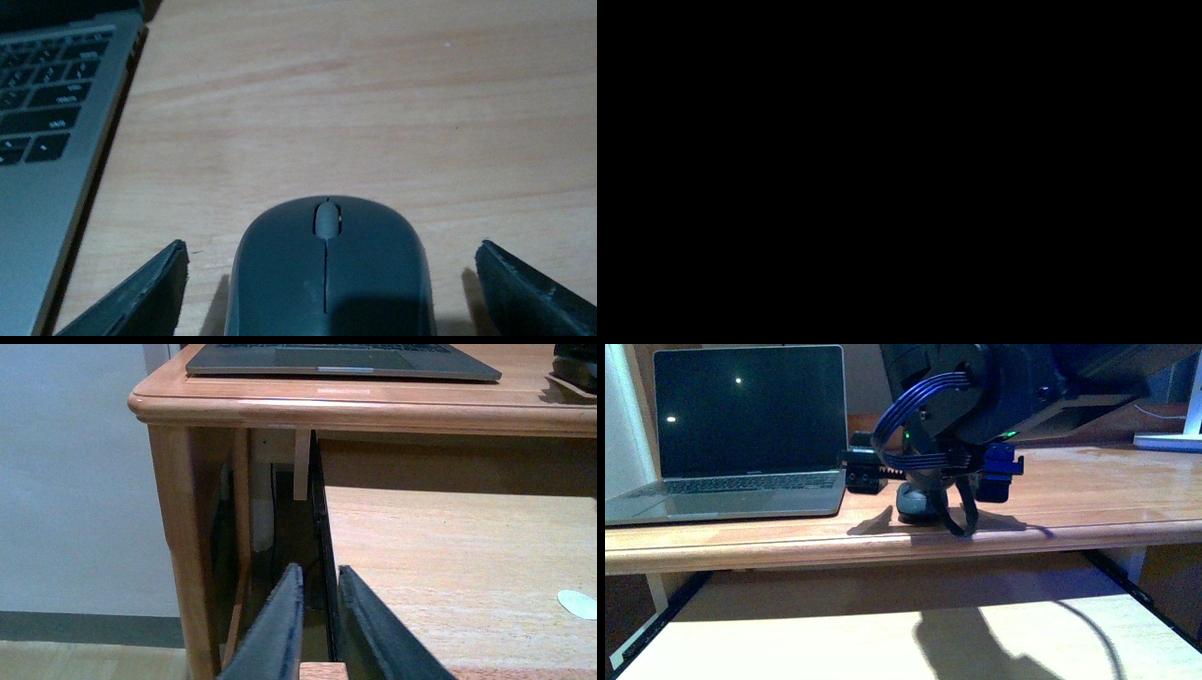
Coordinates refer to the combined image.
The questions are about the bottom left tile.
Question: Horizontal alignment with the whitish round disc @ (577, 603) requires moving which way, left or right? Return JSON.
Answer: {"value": "right"}

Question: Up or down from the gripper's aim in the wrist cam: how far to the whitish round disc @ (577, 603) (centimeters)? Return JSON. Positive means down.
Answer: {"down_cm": 11.0}

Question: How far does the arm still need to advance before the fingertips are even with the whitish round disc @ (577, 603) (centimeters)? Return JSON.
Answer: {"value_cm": 9.9}

